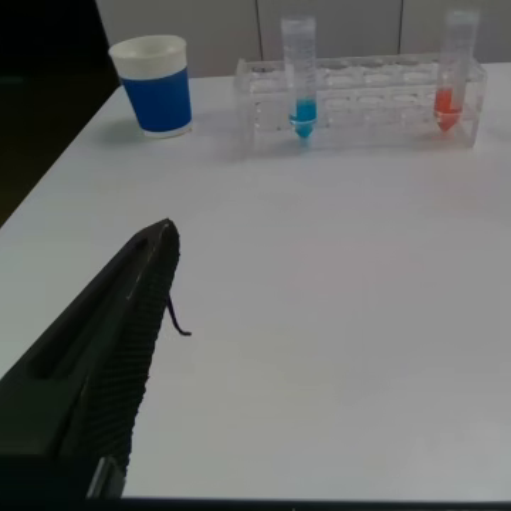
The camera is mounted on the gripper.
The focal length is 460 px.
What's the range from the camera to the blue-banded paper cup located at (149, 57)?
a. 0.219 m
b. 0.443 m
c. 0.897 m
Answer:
b.
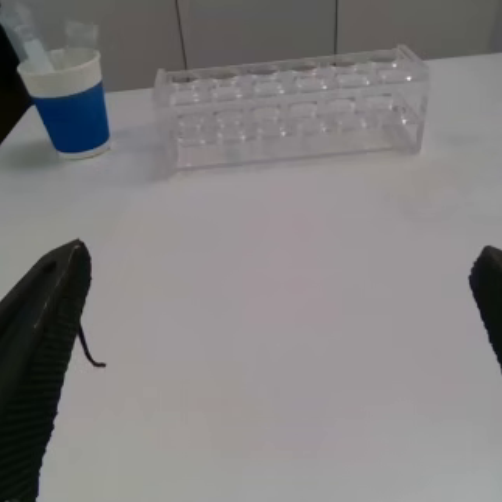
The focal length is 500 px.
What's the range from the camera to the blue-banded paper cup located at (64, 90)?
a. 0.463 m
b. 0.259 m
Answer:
a.
